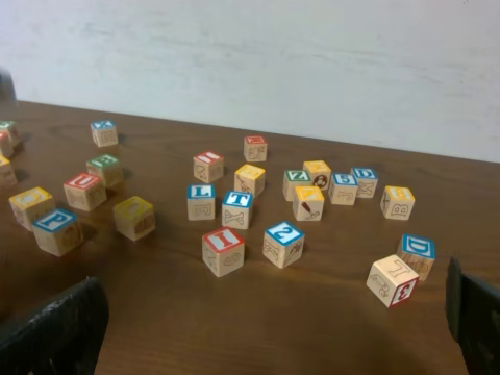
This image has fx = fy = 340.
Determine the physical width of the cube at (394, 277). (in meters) 0.044
